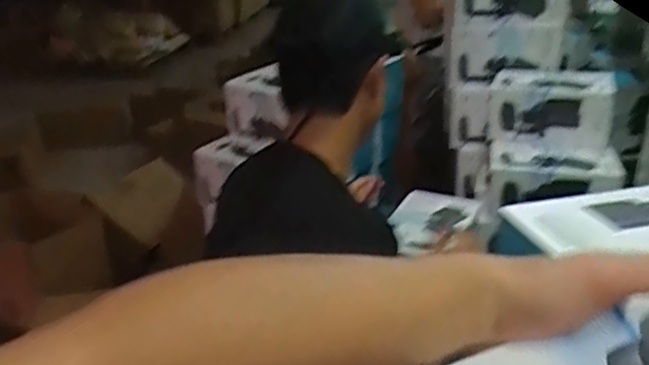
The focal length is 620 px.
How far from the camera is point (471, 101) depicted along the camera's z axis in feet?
4.846

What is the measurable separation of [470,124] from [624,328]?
120.5cm

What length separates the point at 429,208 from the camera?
1249mm

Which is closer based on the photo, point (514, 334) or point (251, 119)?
point (514, 334)

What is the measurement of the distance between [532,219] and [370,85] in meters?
0.420

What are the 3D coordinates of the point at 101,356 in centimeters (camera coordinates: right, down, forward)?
(-9.3, 7.2, 25.7)

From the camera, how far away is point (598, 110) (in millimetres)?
1224

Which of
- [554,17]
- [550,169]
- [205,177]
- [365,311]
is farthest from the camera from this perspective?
[205,177]

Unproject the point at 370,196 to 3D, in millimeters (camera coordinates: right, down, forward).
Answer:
(102, 32, 1390)

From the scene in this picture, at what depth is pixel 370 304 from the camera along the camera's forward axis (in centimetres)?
32.1

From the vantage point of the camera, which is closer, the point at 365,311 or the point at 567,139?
the point at 365,311

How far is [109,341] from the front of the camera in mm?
260

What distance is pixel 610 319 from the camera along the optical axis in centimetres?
32.7

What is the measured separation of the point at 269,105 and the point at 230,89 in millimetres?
106

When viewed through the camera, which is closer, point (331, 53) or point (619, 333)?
point (619, 333)

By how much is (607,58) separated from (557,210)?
6.006 ft

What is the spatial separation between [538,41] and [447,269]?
1.205 m

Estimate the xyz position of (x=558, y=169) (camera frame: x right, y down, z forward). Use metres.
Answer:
(0.448, -0.025, 1.185)

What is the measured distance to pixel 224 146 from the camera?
61.30 inches

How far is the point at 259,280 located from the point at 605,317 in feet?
0.604

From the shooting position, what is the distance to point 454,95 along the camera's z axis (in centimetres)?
147.5

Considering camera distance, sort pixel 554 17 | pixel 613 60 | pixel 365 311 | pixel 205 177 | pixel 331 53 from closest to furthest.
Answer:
pixel 365 311 < pixel 331 53 < pixel 554 17 < pixel 205 177 < pixel 613 60

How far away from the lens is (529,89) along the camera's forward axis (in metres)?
1.269
